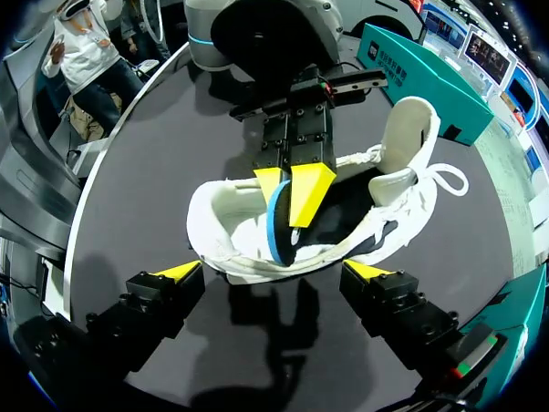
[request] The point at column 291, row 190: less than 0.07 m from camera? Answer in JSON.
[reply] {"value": false}
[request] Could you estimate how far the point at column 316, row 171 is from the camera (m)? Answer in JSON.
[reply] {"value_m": 0.104}
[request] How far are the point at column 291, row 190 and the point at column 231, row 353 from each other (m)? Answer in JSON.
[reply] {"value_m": 0.180}
